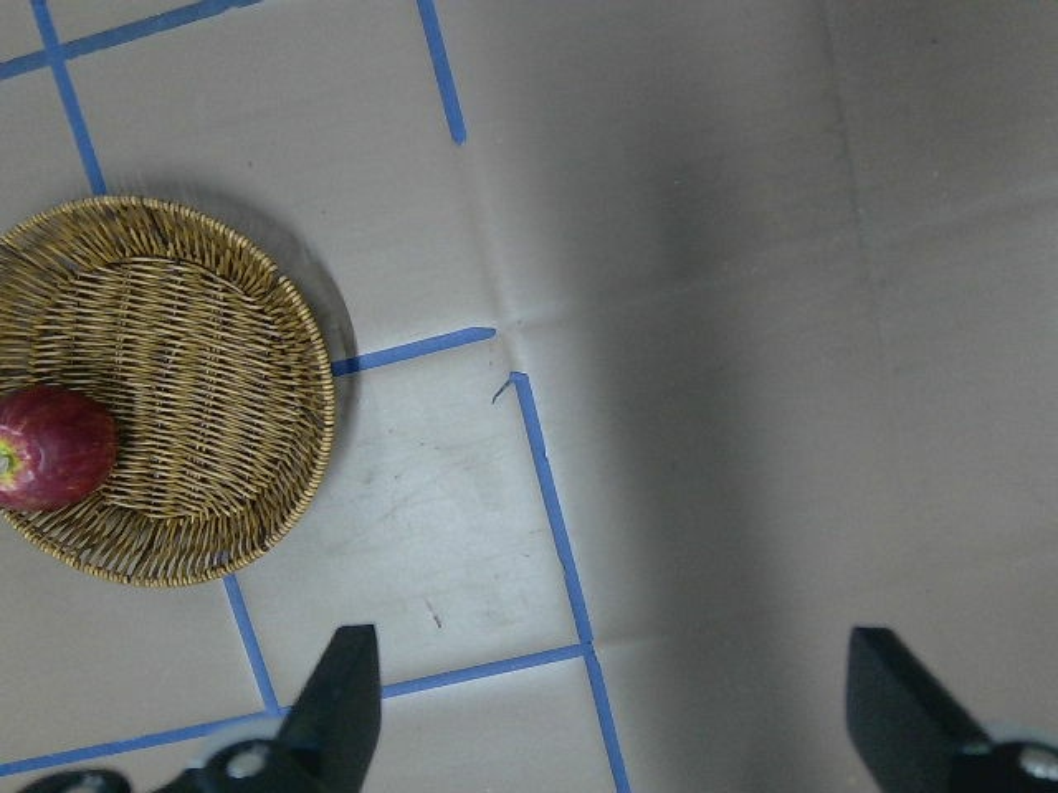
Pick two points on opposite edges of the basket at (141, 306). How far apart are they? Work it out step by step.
True size ~ 24.7 cm
Opposite edges: (167, 204), (167, 585)
Apparent size = 585 - 204 = 381 px
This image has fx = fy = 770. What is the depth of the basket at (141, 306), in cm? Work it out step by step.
Depth = focal length * true size / apparent size = 770 * 24.7 / 381 = 49.9 cm
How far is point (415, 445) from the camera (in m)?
0.519
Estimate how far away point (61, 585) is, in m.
0.540
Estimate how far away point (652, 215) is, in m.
0.491
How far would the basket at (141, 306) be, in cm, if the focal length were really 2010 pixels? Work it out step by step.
Depth = focal length * true size / apparent size = 2010 * 24.7 / 381 = 130.3 cm
